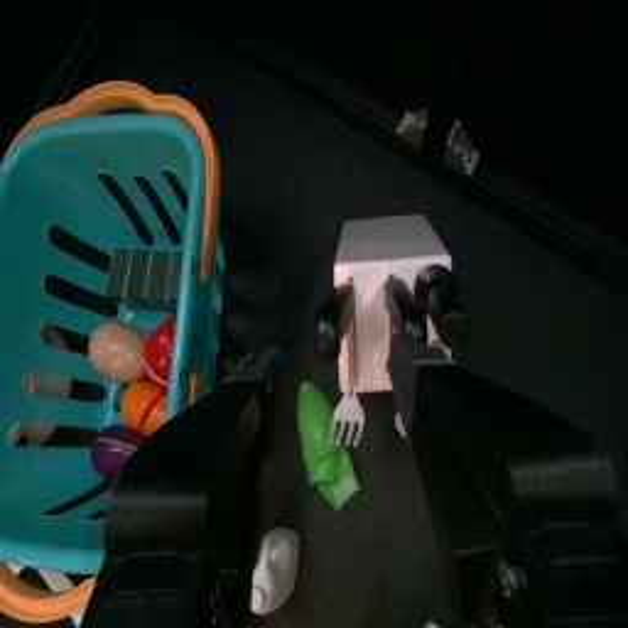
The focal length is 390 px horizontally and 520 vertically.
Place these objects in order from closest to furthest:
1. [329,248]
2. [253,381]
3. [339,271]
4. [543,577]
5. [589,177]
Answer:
[543,577]
[253,381]
[339,271]
[589,177]
[329,248]

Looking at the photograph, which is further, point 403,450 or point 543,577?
point 403,450

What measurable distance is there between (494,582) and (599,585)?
21mm

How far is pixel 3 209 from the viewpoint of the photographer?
0.982ft

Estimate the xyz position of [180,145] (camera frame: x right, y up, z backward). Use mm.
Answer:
(-102, 94, -288)

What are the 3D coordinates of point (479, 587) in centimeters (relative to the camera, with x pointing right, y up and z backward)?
(4.2, -5.3, -9.8)

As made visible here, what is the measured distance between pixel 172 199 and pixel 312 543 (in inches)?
10.21

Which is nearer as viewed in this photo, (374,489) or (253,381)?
(253,381)

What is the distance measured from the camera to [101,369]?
349mm

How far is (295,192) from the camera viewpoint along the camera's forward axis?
1.336ft

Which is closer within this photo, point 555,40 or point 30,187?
point 555,40

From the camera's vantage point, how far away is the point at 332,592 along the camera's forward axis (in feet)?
1.06

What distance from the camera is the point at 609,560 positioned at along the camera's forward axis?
0.07 metres

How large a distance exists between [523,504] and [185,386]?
0.691ft

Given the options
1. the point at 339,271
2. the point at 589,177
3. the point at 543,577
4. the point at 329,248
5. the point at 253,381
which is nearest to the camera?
the point at 543,577

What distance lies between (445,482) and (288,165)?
34.8 cm

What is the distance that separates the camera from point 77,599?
0.730 ft

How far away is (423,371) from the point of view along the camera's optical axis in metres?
0.11

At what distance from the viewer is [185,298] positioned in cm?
25.1

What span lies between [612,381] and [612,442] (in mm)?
38

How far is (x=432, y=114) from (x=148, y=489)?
1.095ft

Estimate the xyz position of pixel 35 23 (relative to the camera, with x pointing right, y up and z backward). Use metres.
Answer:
(-0.322, 0.249, -0.439)

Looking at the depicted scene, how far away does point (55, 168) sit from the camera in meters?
0.32
